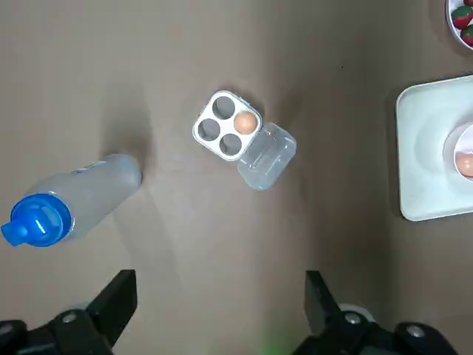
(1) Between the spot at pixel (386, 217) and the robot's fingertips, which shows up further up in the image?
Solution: the spot at pixel (386, 217)
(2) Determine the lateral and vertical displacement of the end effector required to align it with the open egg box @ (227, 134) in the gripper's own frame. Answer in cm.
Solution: 1.7 centimeters left / 8.8 centimeters up
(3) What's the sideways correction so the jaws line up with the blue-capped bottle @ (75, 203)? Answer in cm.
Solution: 19.5 centimeters left
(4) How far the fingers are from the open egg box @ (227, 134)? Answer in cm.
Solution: 39.2 centimeters
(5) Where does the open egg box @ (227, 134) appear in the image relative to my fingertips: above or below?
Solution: above
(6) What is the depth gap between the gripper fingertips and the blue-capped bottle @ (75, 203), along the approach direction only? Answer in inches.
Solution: 7.5 inches
